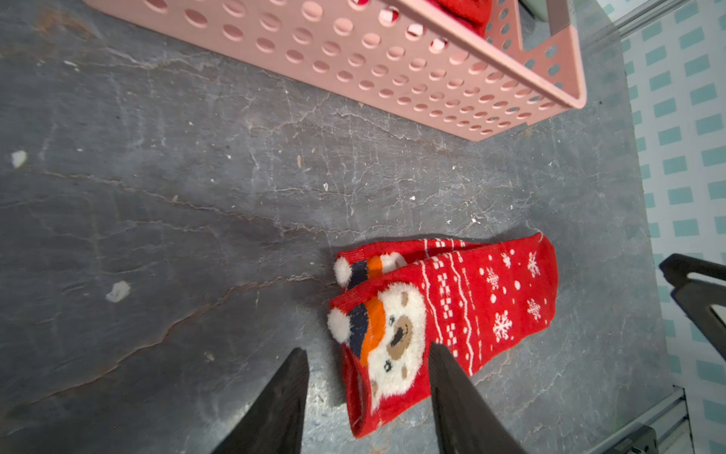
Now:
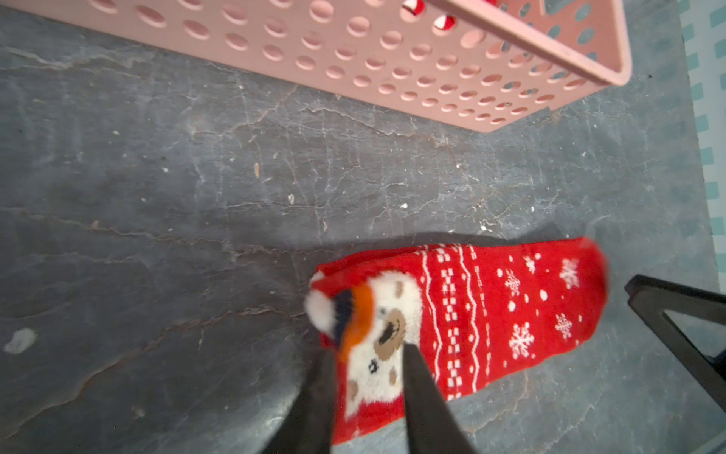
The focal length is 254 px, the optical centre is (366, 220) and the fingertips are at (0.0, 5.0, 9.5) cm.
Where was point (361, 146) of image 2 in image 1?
[379, 147]
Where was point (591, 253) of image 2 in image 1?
[545, 246]
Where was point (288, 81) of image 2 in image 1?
[324, 89]
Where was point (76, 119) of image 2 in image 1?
[160, 111]
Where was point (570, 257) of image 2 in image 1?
[533, 251]
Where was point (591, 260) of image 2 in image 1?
[545, 252]
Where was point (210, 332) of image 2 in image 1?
[264, 293]
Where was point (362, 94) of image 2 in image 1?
[382, 104]
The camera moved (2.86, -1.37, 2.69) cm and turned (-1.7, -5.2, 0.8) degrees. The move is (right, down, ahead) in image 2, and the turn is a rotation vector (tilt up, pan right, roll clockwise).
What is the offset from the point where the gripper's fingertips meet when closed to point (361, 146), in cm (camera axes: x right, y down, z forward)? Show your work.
In image 1: (379, 147)
Lens distortion: small
With the camera's turn undone = (379, 147) rotated by (1.7, 5.2, -0.8) degrees = (401, 138)
Shift in x = 401 - 361 = 40 px
Pixels from centre = 401 - 366 = 35 px
Depth = (focal length * move right - pixels from centre * move ahead) / shift = (254 * 2.86 - 35 * 2.69) / 40 = (726.44 - 94.15) / 40 = 632.29 / 40 = 15.8 cm
Right of the camera: about -0.3 cm
Down from the camera: about -4.3 cm
From the fingertips = (right, down, depth) - fingertips = (-0.3, -4.3, 15.8) - (0.0, 5.0, 9.5) = (-0.3, -9.3, 6.3) cm
Between the fingers? no
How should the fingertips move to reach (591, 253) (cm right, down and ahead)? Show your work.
In image 1: (545, 246)
Lens distortion: small
With the camera's turn undone = (545, 246) rotated by (1.7, 5.2, -0.8) degrees = (582, 237)
Shift in y = 237 - 253 = -16 px
Pixels from centre = 237 - 220 = 17 px
Depth = (focal length * move down - pixels from centre * move ahead) / shift = (254 * (-1.37) - 17 * 2.69) / (-16) = (-347.98 - 45.73) / (-16) = -393.71 / (-16) = 24.6 cm
Right of the camera: about 21.8 cm
Down from the camera: about 3.0 cm
From the fingertips = (right, down, depth) - fingertips = (21.8, 3.0, 24.6) - (0.0, 5.0, 9.5) = (21.8, -2.0, 15.1) cm
Between the fingers? no
